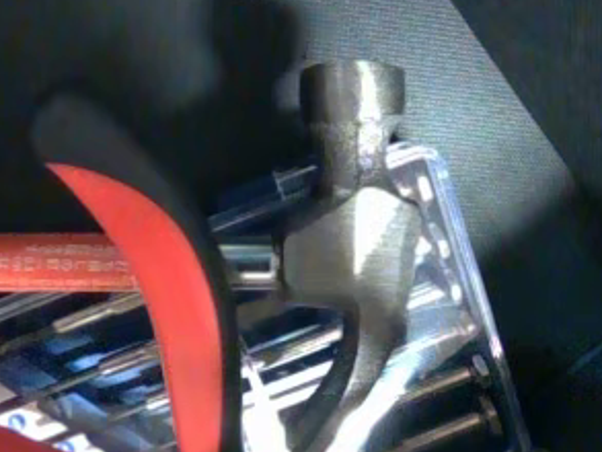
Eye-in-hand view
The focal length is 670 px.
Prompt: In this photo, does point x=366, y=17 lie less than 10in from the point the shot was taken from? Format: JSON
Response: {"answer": true}

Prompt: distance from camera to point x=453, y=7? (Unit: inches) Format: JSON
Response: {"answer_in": 5}

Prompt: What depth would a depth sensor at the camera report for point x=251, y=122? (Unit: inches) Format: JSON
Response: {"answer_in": 5}

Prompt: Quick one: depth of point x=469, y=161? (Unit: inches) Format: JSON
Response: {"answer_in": 5}

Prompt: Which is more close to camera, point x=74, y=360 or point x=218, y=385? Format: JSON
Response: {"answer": "point x=218, y=385"}

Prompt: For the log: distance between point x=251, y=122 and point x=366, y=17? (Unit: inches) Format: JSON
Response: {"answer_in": 1}

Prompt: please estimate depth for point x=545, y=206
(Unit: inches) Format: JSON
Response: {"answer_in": 6}

